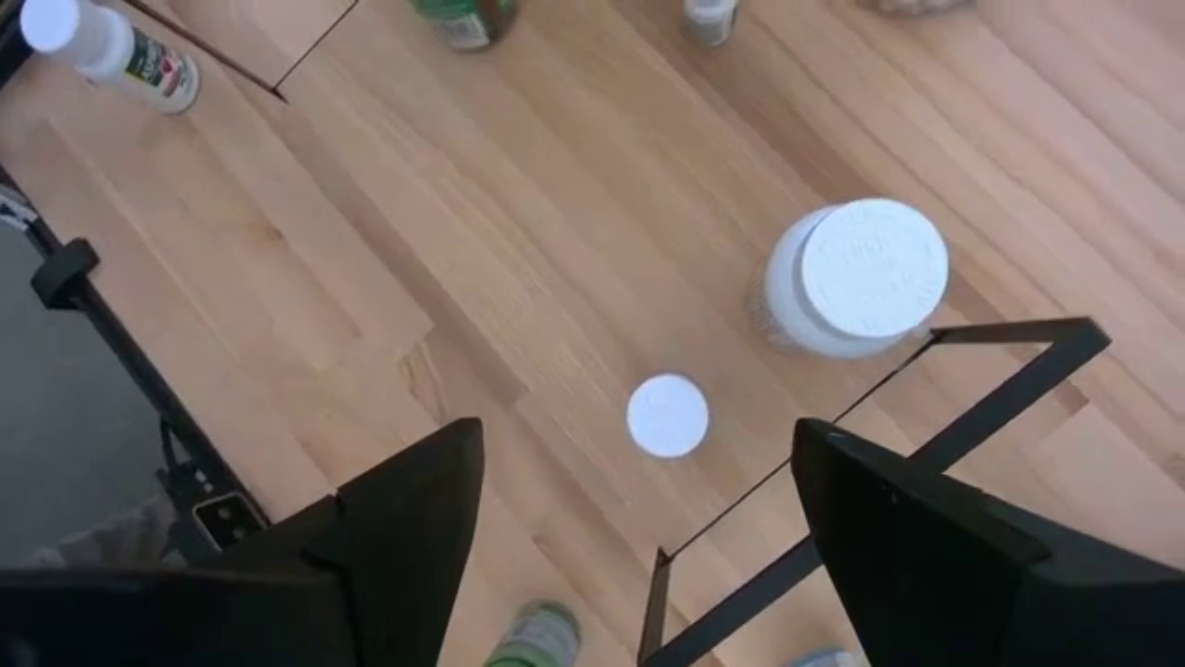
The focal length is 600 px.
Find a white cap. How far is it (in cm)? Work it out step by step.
Position in the image: (669, 406)
Endpoints: (626, 415), (708, 415)
Span in the image = 708 - 626 = 82 px
Actual span ≈ 3.8 cm
Distance from the camera = focal length * actual span / span in the image = 600 * 3.8 / 82 = 27.8 cm
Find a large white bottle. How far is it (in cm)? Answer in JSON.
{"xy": [76, 30], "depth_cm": 38.2}
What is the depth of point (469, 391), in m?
0.426
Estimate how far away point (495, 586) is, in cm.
41.9
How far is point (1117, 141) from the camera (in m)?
0.364
